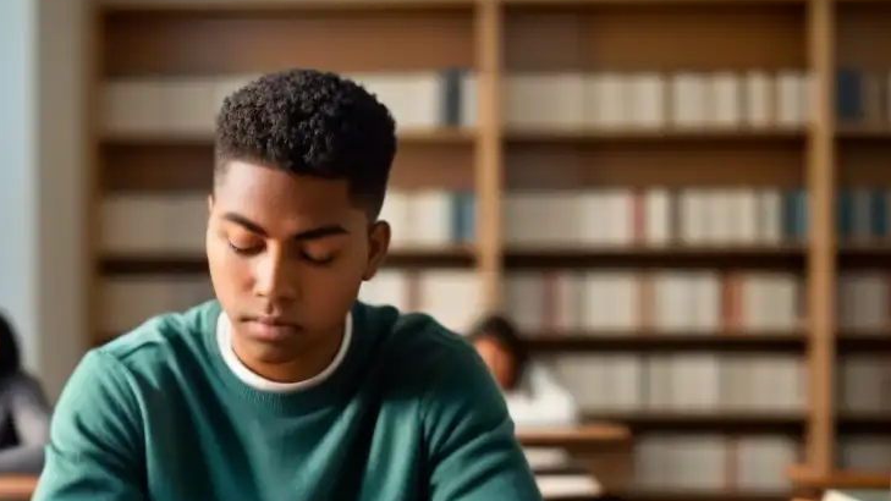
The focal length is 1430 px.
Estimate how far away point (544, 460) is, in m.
3.684
